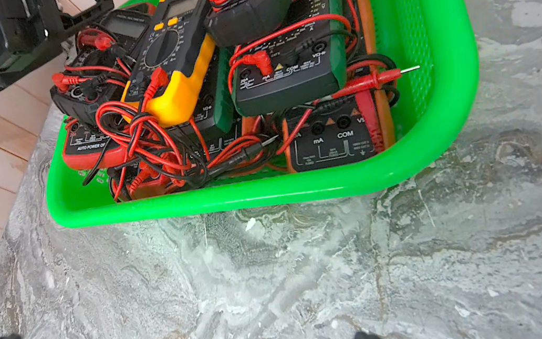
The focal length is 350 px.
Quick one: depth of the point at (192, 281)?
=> ~34.1 cm
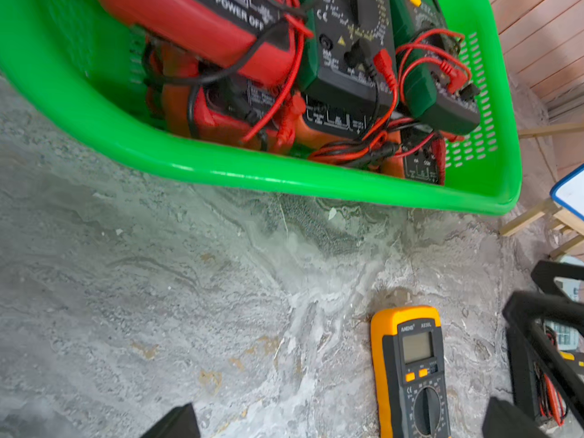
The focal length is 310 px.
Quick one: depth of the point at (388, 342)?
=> ~24.1 cm
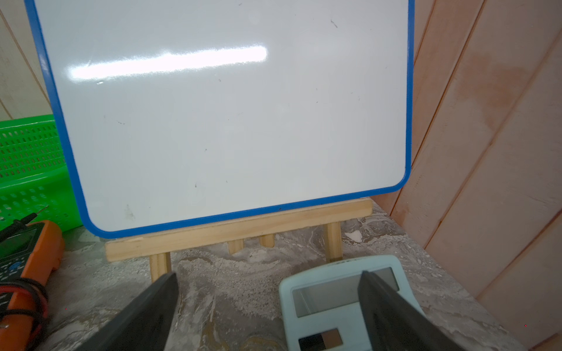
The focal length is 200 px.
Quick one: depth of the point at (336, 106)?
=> ~17.7 cm
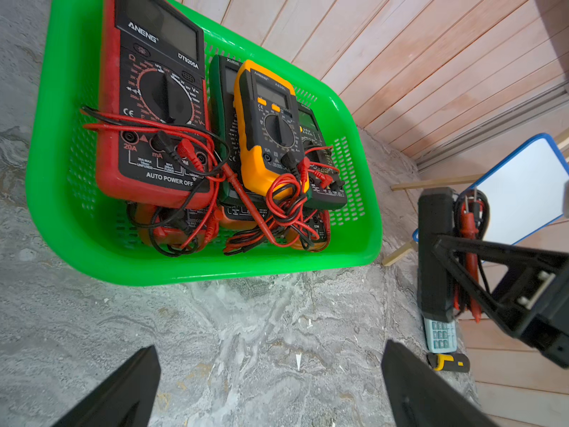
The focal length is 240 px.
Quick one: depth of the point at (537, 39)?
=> ~50.2 cm
